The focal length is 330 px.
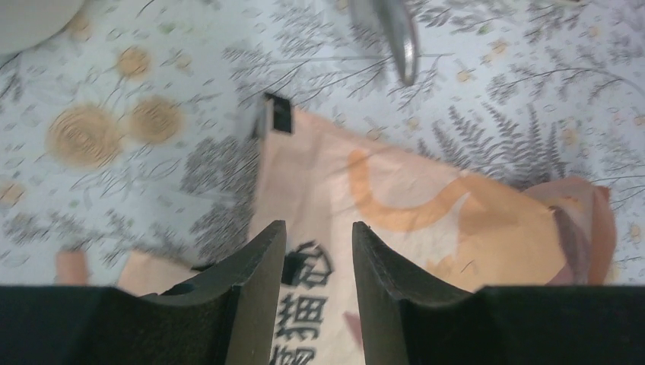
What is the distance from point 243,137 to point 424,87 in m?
0.139

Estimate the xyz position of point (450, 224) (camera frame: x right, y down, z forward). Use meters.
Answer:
(0.074, 0.023, 0.192)

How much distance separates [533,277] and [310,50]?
20.4 cm

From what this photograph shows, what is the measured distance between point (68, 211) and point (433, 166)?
22.6cm

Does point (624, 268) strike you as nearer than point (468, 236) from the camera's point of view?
No

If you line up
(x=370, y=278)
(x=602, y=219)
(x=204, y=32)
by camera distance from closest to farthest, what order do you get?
1. (x=370, y=278)
2. (x=204, y=32)
3. (x=602, y=219)

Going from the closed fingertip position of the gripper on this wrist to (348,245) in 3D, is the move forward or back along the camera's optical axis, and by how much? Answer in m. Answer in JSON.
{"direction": "forward", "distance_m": 0.043}

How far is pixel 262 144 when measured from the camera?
0.190 metres

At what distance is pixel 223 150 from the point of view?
215 mm

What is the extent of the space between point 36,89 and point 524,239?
0.308m

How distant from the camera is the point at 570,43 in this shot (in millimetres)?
275

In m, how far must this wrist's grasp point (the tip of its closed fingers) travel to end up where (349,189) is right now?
0.054

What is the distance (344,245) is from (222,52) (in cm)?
14.8

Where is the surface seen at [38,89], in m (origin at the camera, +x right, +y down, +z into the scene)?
(-0.171, -0.058, 0.193)

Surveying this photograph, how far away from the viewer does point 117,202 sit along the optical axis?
0.660ft

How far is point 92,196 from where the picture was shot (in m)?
0.198

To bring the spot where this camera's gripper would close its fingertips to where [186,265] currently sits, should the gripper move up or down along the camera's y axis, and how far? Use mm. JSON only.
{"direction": "down", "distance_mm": 32}

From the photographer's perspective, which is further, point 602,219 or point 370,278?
point 602,219

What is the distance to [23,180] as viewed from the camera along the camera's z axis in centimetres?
19.1

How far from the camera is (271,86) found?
0.222 m

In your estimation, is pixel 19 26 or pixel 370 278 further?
pixel 19 26

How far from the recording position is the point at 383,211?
0.642 ft

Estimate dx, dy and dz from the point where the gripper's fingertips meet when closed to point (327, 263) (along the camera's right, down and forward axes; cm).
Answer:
(0.4, 2.6, 4.0)

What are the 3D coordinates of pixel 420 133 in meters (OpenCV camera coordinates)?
(0.072, -0.039, 0.244)

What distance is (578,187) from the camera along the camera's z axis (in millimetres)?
236

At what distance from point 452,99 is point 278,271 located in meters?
0.197

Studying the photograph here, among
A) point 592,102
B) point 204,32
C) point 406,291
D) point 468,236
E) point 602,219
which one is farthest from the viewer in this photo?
point 592,102
